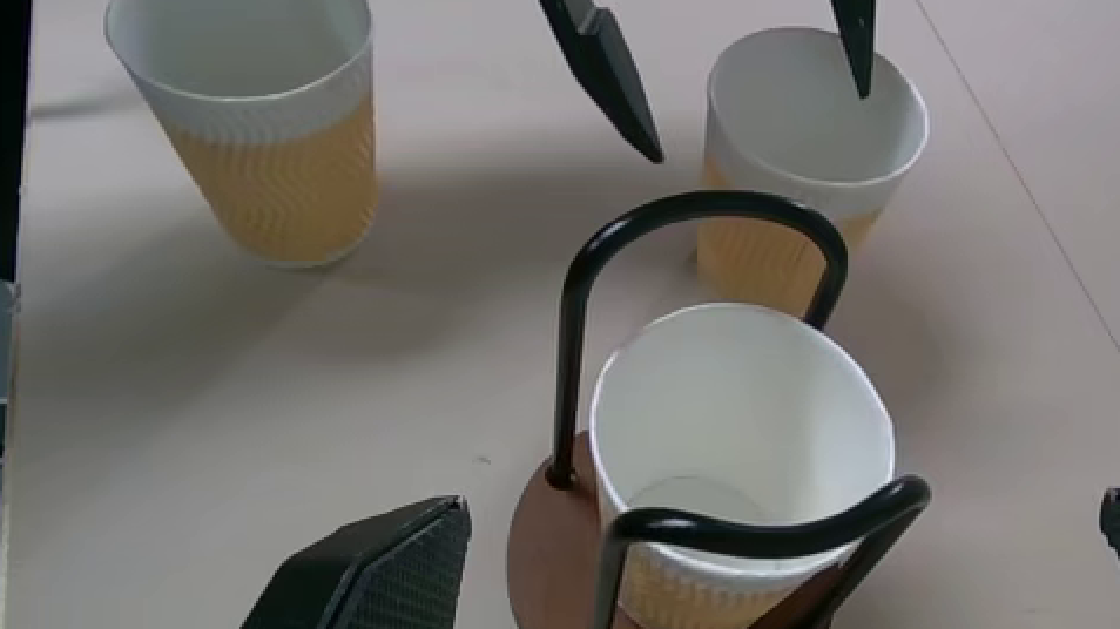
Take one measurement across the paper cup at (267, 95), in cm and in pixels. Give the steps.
True span ≈ 6.8 cm
Edges: (176, 152), (370, 32)
Span in the image = √((370 − 176)² + (152 − 32)²) = 228 px
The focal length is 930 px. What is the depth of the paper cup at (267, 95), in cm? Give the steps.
Distance from the camera = focal length × true span ÷ span in the image = 930 × 6.8 ÷ 228 = 27.7 cm
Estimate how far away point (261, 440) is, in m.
0.299
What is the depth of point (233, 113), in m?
0.258
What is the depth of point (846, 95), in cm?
32.1
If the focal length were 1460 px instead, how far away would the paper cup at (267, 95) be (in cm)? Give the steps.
Distance from the camera = focal length × true span ÷ span in the image = 1460 × 6.8 ÷ 228 = 43.5 cm
